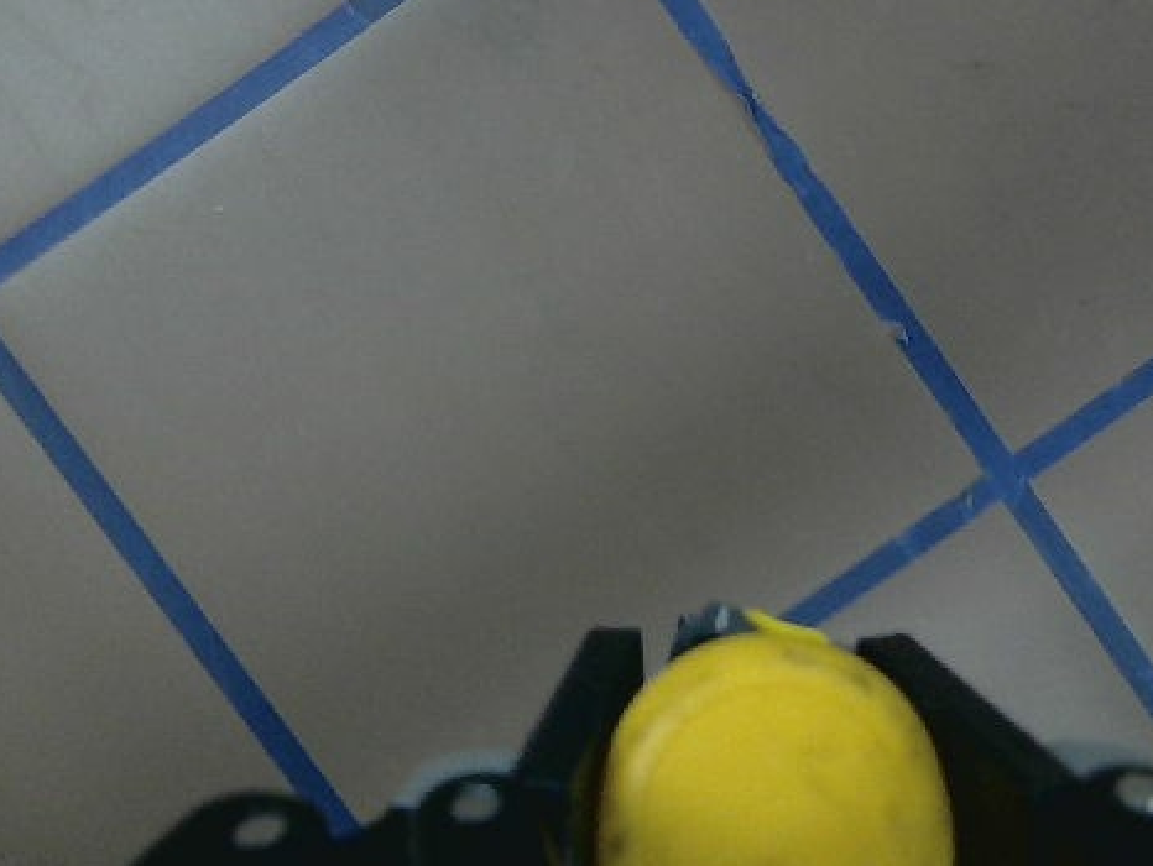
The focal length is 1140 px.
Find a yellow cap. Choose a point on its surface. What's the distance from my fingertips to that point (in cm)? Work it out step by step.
Where the fingertips would meet: pixel (750, 699), depth ≈ 16.0 cm
Yellow cap: pixel (770, 748), depth ≈ 12.4 cm
Forward = object depth − fingertip depth = 12.4 − 16.0 = -3.6 cm
Right of the fingertips ≈ 0.0 cm
Down from the fingertips ≈ -0.8 cm
Total distance = √(forward² + right² + down²) = √((-3.6)² + 0.0² + (-0.8)²) = 3.7 cm
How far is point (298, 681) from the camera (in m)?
0.37
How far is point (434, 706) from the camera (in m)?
0.37
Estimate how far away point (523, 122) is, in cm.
36.1
